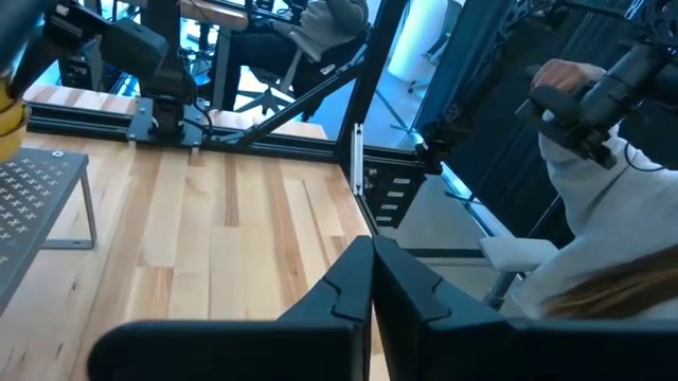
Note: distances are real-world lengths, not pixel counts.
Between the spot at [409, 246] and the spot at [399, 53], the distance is 2.87 m.
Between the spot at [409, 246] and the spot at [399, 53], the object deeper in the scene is the spot at [399, 53].
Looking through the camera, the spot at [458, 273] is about 1.91 m away.
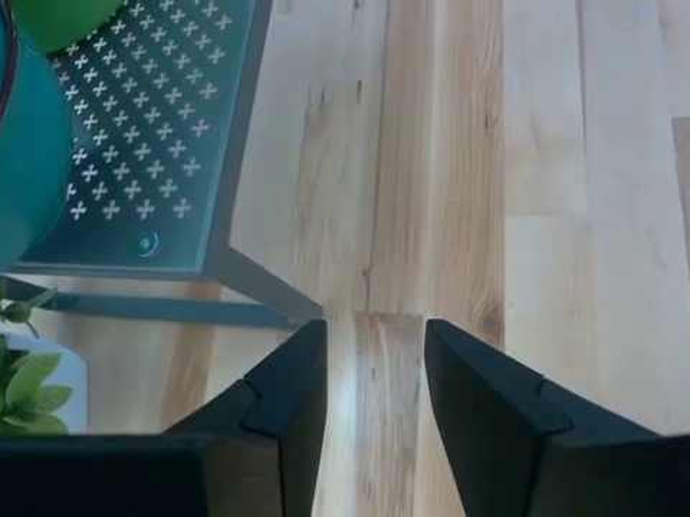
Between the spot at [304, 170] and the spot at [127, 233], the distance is 0.17 m.
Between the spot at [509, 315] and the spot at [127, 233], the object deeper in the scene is the spot at [509, 315].
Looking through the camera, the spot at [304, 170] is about 0.32 m away.
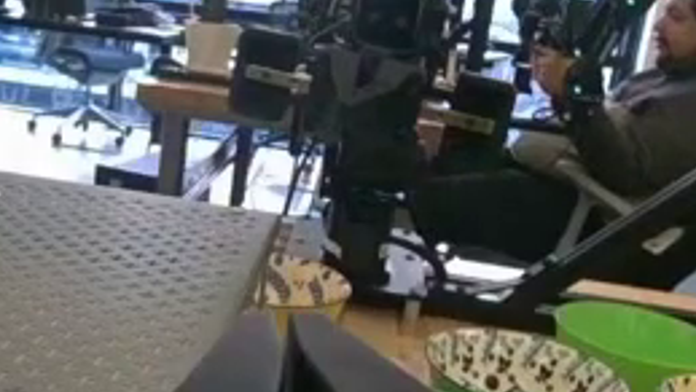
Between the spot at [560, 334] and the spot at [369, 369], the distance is 0.61 m.
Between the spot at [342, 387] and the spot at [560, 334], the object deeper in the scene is the spot at [560, 334].
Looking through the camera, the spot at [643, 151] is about 2.31 m away.
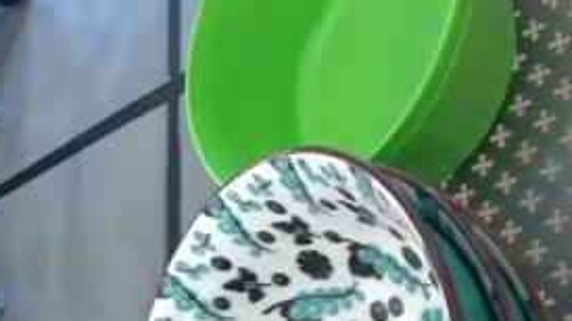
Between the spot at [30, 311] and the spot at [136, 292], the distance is 0.70 m.
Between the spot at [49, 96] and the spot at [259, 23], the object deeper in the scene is the spot at [49, 96].
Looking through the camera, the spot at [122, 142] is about 2.29 m away.
